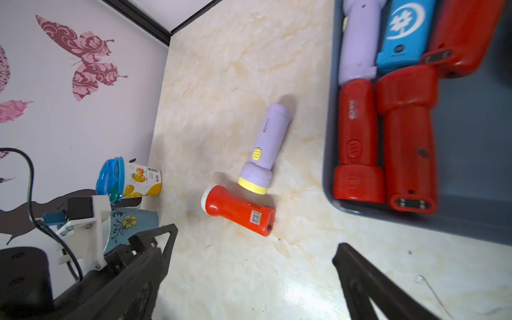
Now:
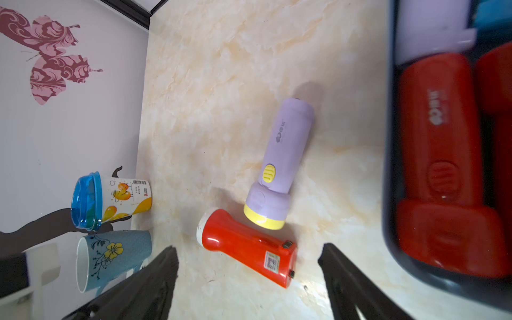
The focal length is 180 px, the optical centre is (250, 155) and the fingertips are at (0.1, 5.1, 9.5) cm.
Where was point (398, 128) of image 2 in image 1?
[337, 123]
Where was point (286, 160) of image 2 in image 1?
[270, 146]
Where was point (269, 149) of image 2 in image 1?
[257, 137]
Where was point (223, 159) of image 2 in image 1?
[224, 150]
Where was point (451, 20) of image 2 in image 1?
[363, 60]
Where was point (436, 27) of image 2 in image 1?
[355, 64]
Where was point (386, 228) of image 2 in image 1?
[327, 184]
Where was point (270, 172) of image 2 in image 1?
[257, 153]
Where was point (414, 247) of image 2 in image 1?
[339, 192]
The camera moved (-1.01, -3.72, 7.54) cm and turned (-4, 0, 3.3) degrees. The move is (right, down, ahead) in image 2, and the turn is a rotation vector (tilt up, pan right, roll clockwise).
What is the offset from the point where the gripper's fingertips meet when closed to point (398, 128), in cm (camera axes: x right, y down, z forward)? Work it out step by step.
In image 1: (337, 123)
Lens distortion: small
Without the rotation = (337, 123) rotated by (4, 0, -3.3) degrees = (336, 105)
Shift in x = 336 - 398 = -62 px
Pixels from centre = 336 - 250 = 86 px
Depth = (focal length * move right - pixels from centre * move ahead) / shift = (180 * (-1.01) - 86 * 7.54) / (-62) = (-181.8 - 648.44) / (-62) = -830.24 / (-62) = 13.4 cm
Right of the camera = (x - centre x) * depth / focal length = (398 - 250) * 13.4 / 180 = 11.0 cm
Down from the camera = (y - centre y) * depth / focal length = (128 - 155) * 13.4 / 180 = -2.0 cm
From the fingertips = (right, down, depth) - fingertips = (11.0, -2.0, 13.4) - (0.1, 5.1, 9.5) = (10.9, -7.1, 3.9) cm
Between the fingers? no
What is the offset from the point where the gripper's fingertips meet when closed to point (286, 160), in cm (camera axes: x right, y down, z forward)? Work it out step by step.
In image 1: (270, 146)
Lens distortion: small
Without the rotation = (270, 146) rotated by (4, 0, -3.3) degrees = (269, 132)
Shift in y = 132 - 160 = -28 px
Pixels from centre = 132 - 155 = -23 px
Depth = (focal length * move down - pixels from centre * move ahead) / shift = (180 * (-3.72) - (-23) * 7.54) / (-28) = (-669.6 - (-173.42)) / (-28) = -496.18 / (-28) = 17.7 cm
Right of the camera = (x - centre x) * depth / focal length = (286 - 250) * 17.7 / 180 = 3.5 cm
Down from the camera = (y - centre y) * depth / focal length = (160 - 155) * 17.7 / 180 = 0.5 cm
From the fingertips = (right, down, depth) - fingertips = (3.5, 0.5, 17.7) - (0.1, 5.1, 9.5) = (3.4, -4.6, 8.2) cm
Between the fingers? no
